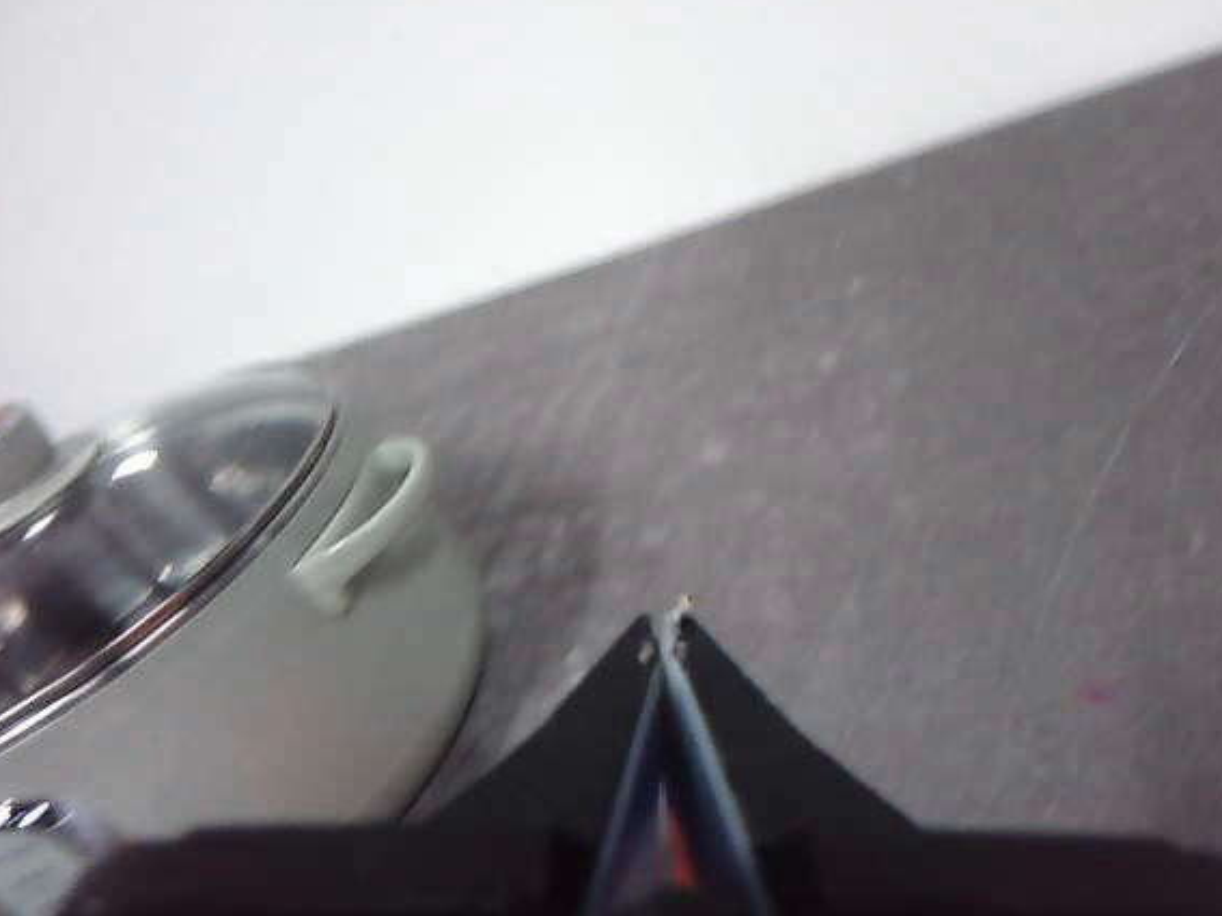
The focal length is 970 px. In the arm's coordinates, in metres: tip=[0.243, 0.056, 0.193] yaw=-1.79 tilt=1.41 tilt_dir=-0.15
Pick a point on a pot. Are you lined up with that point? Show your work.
Pot: pixel (238, 671)
Spot straight below the gripper: below the image
Error right in the image ≈ -0.176 m
Error up in the image ≈ 0.132 m
Image right, in the arm's axes = (cos(yaw), sin(yaw)) = (cos(-1.79), sin(-1.79)) = (-0.217, -0.976)
Image up, in the arm's axes = (-sin(yaw), cos(yaw)) = (0.976, -0.217)
Move = error right × image right + error up × image up = -0.176 × (-0.217, -0.976) + 0.132 × (0.976, -0.217) = (0.167, 0.143) m
Goal = tip + move = (0.243, 0.056) + (0.167, 0.143) = (0.410, 0.199) m
Distance to move = √(0.167² + 0.143²) = 0.220 m
Lined up (within 0.02 m)? 0.220 ≥ 0.02, so no
